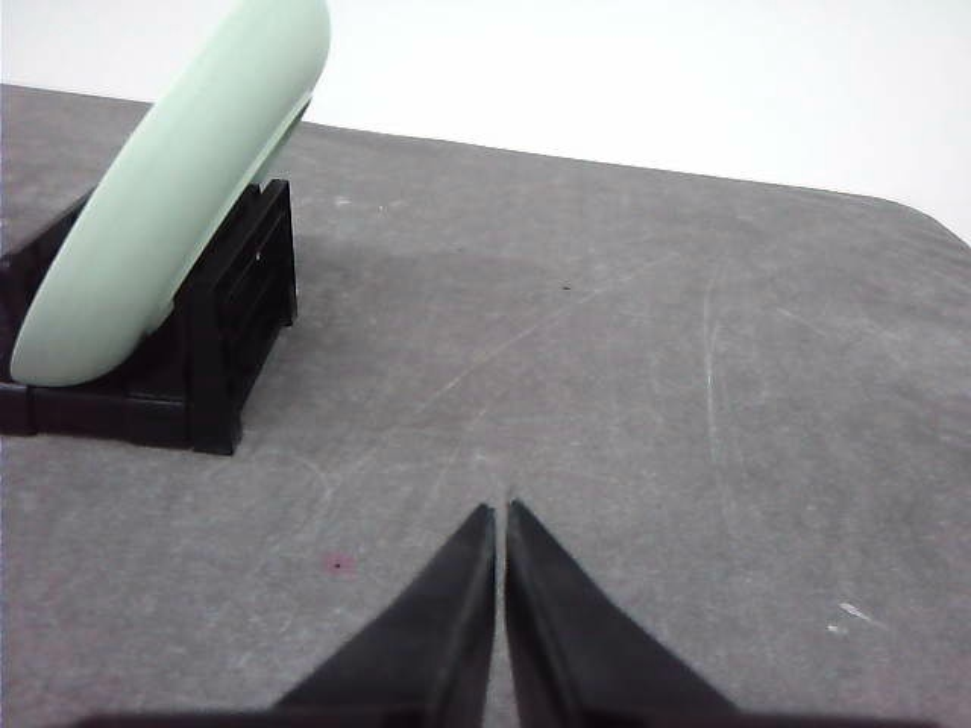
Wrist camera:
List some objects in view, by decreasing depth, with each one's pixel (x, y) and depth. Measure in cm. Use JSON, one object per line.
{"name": "black rack", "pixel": [187, 385], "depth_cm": 27.3}
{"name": "light green plate", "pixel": [116, 278], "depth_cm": 20.9}

